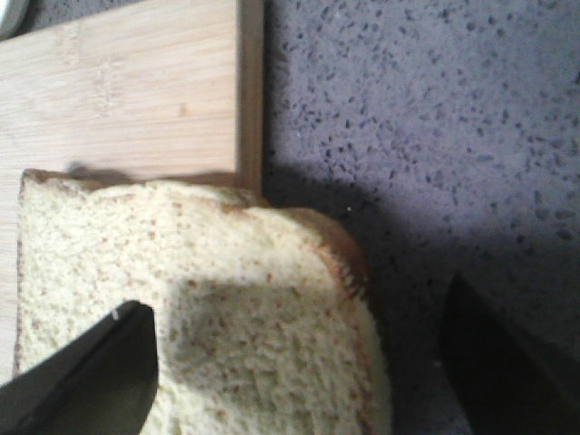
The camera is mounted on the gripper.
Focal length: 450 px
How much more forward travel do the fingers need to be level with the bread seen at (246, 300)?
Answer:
0.7 centimeters ahead.
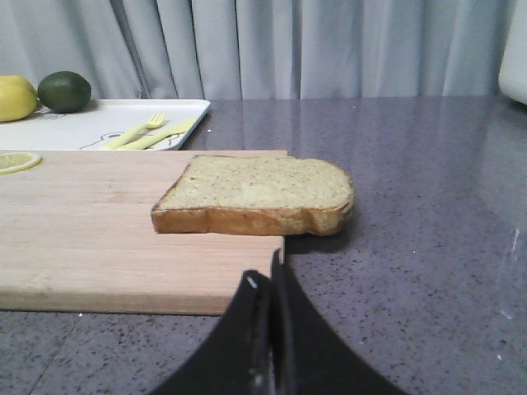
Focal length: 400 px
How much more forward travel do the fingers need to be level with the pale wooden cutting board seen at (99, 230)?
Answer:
16.4 centimeters ahead.
